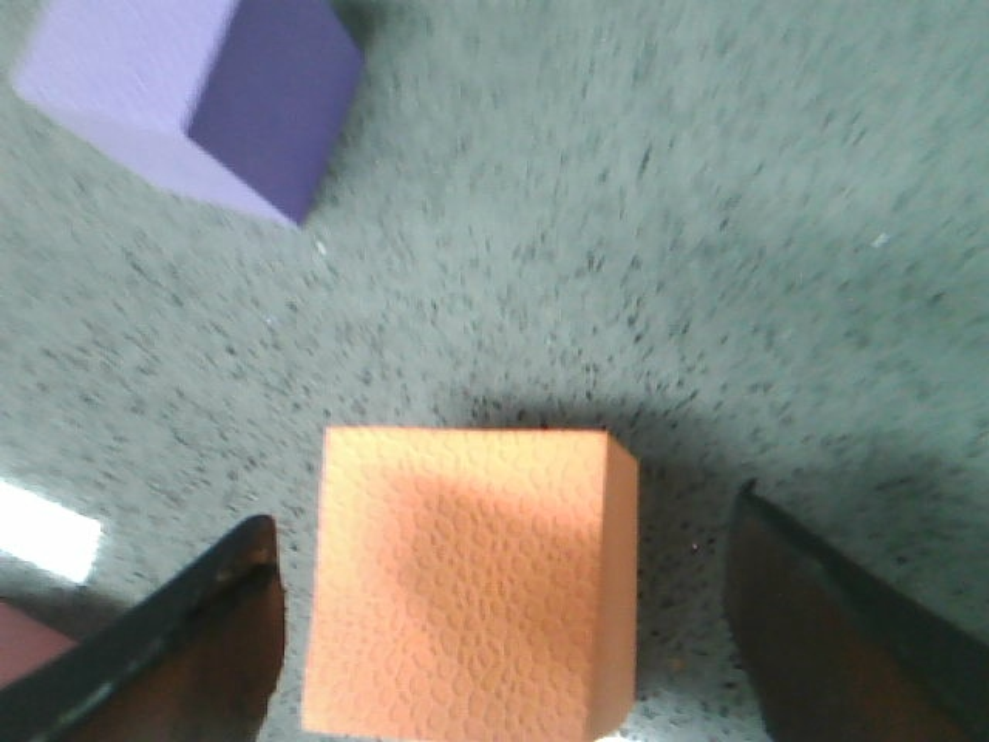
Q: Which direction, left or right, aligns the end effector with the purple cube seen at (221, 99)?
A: Left
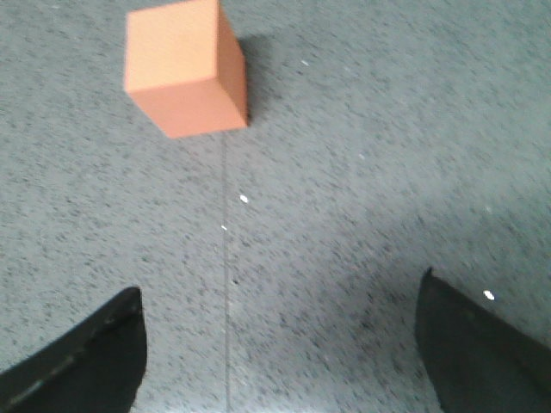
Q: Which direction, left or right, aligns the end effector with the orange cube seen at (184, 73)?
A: Left
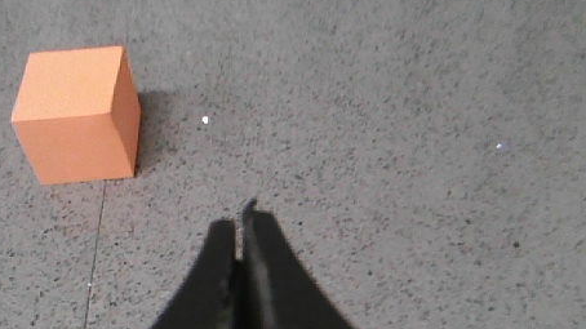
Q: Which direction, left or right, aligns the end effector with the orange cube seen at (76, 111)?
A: Left
